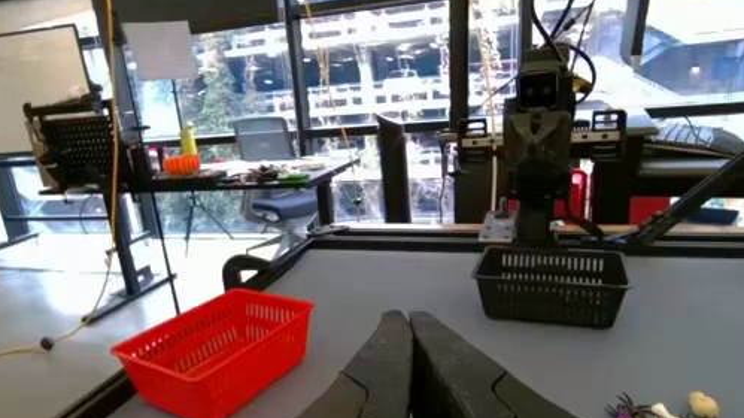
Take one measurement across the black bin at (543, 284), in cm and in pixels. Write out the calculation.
Actual size ≈ 14.0 cm
Edge pixels: (477, 283), (624, 290)
Size in the image = √((624 − 477)² + (290 − 283)²) = 147 px
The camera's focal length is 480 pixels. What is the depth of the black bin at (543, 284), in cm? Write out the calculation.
Depth = focal length × actual size / size in the image = 480 × 14.0 / 147 = 45.7 cm
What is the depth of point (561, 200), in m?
0.747
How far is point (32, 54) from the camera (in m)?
2.944
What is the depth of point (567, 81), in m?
0.536
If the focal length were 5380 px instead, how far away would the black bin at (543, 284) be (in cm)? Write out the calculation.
Depth = focal length × actual size / size in the image = 5380 × 14.0 / 147 = 512.4 cm
